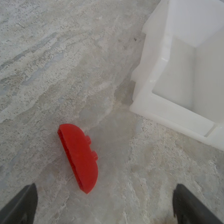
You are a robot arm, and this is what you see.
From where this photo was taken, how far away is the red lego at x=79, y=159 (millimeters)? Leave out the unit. 159
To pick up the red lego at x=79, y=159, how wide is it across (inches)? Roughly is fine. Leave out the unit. 1
